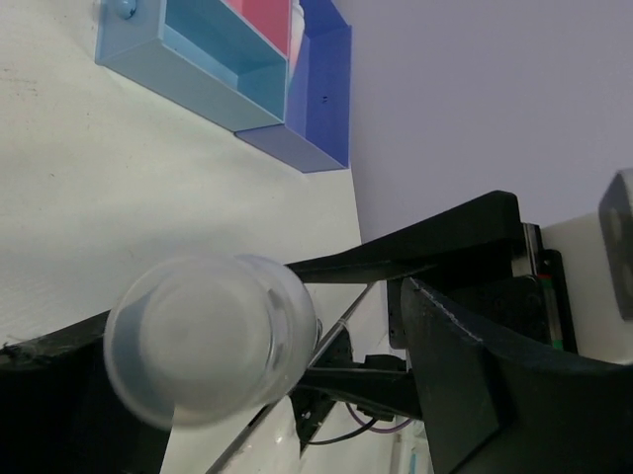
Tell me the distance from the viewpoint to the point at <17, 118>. ~25.7 cm
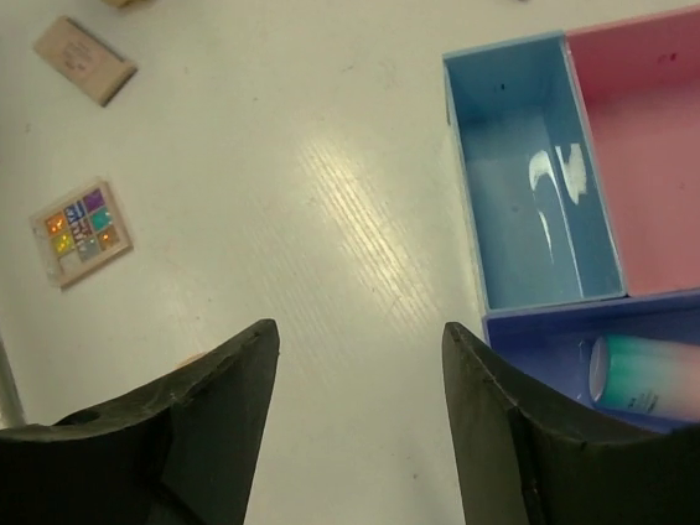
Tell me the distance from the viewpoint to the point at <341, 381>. ~34.0 cm
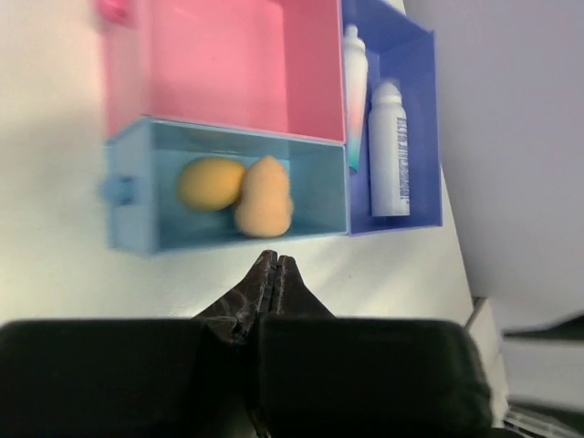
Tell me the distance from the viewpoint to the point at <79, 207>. ~23.0 cm
